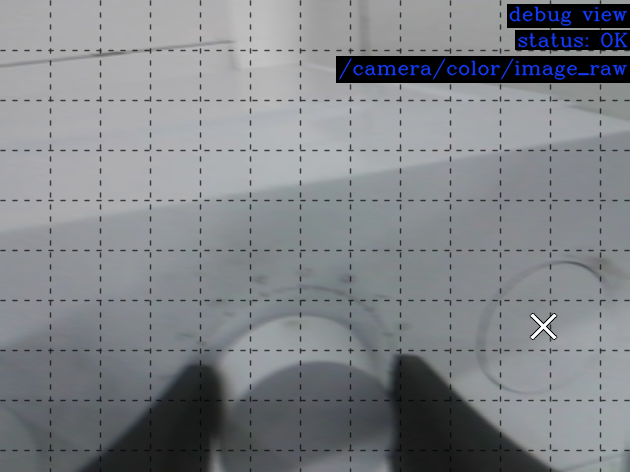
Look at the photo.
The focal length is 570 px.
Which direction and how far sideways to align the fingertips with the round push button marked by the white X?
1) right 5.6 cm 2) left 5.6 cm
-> 1)
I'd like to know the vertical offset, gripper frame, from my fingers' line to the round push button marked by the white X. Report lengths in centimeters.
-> Up 1.2 cm
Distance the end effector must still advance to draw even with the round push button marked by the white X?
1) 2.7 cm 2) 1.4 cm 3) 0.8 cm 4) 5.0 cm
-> 1)
